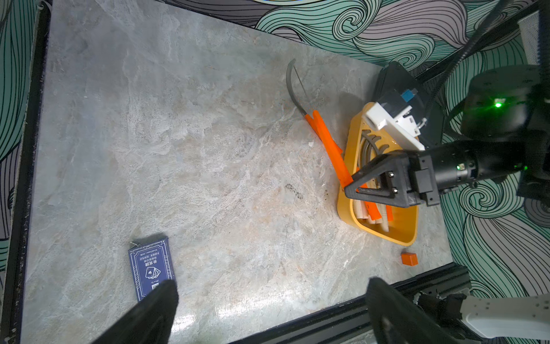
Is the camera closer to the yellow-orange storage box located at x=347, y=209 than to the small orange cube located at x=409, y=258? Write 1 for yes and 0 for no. 1
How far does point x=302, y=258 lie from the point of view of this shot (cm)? It's 47.4 centimeters away.
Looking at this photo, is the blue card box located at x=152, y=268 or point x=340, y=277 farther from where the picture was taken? Point x=340, y=277, by depth.
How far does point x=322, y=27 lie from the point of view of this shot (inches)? Its depth is about 23.3 inches.
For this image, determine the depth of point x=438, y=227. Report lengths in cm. Approximately 69.8 centimeters.
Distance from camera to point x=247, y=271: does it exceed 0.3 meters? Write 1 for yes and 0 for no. 1
